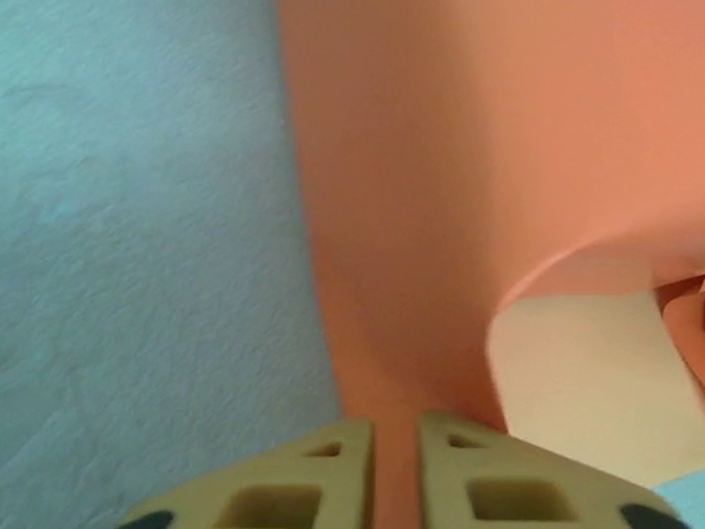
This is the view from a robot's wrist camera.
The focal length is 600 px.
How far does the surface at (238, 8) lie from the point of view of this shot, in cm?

13.4 cm

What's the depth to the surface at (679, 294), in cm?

16.2 cm

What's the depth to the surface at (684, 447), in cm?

16.0 cm

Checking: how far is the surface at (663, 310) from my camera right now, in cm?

16.2 cm

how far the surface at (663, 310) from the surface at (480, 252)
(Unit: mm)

113 mm

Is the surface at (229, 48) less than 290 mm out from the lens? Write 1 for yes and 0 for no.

1

